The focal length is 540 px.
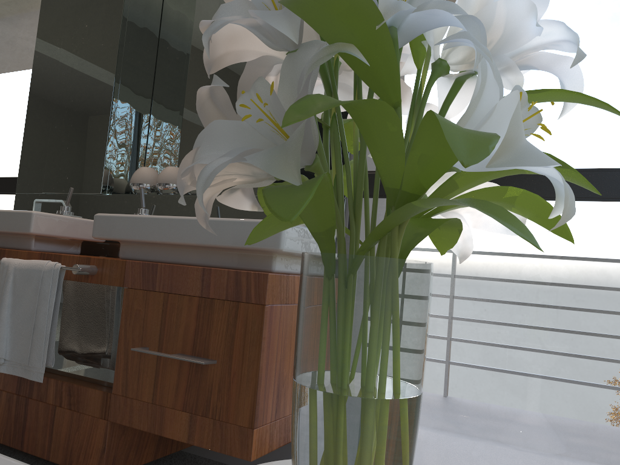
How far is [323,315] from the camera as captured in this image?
52cm

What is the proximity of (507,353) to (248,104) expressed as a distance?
3.65 m

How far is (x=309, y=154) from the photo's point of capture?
1.70 feet

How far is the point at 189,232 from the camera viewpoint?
5.31 ft

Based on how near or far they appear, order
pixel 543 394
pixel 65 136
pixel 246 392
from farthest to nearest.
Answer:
pixel 543 394 > pixel 65 136 > pixel 246 392

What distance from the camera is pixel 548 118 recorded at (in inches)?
155

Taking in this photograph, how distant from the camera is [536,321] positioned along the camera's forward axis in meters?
3.67

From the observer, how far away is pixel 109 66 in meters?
2.43

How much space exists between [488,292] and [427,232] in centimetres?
350

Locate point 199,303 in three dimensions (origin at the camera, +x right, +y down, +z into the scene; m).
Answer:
(-0.31, 0.21, 1.50)

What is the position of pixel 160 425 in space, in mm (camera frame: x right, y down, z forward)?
(-420, 560, 1513)

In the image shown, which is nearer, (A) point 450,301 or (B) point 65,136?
(B) point 65,136

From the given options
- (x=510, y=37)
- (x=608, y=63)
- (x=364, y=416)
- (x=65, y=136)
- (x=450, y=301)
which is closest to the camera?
(x=364, y=416)

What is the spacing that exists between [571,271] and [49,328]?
3.34 meters

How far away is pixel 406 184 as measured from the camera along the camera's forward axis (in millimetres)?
507

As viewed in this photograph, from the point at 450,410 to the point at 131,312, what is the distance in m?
5.69

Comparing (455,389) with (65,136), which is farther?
(455,389)

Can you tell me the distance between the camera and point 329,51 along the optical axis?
47 cm

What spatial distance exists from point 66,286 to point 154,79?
1226 millimetres

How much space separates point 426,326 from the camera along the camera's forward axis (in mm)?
539

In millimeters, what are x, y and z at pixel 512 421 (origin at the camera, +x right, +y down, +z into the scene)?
(2476, 2372, 6565)

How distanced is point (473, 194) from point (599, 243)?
12.0ft

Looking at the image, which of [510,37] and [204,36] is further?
[510,37]
